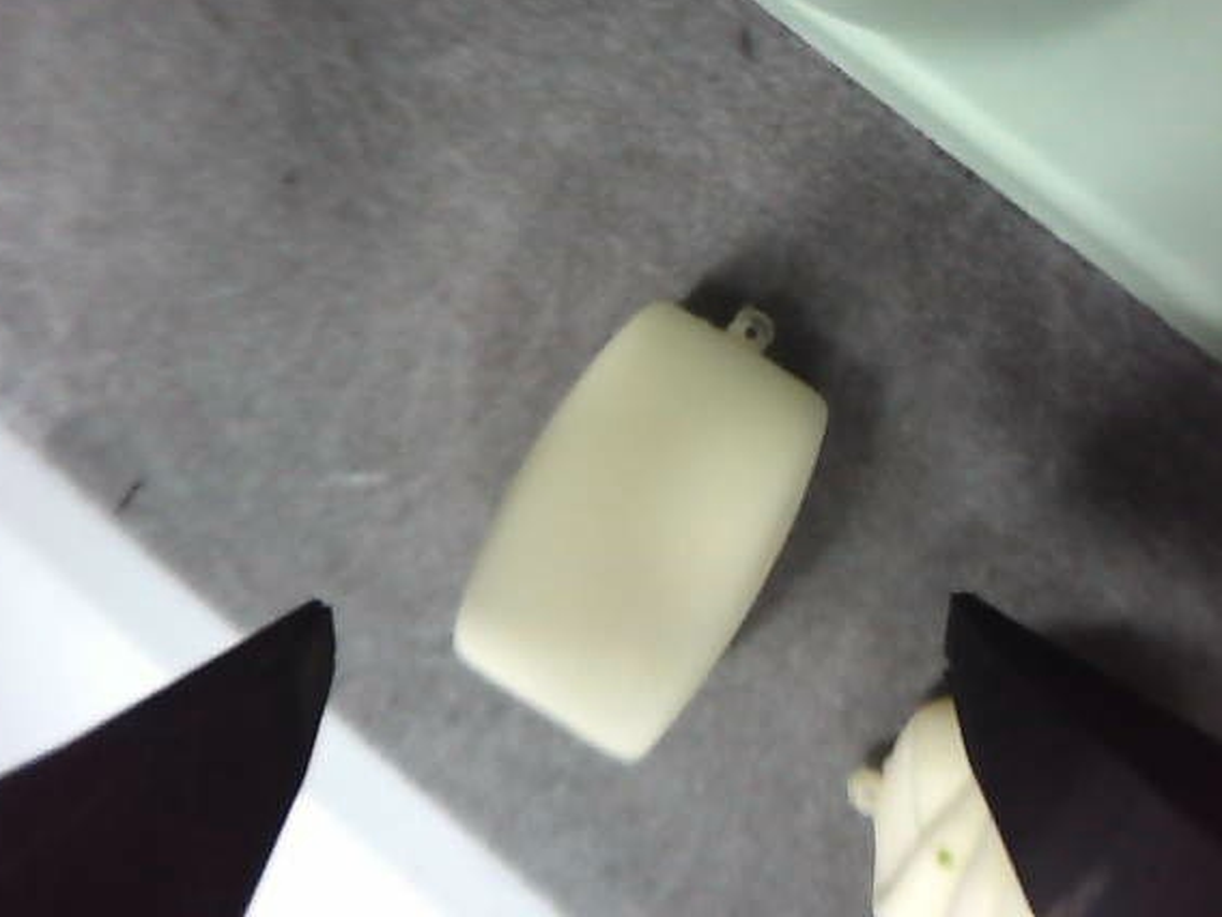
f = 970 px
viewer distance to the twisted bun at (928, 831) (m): 0.14
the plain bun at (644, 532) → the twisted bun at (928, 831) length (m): 0.06
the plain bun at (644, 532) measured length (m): 0.07
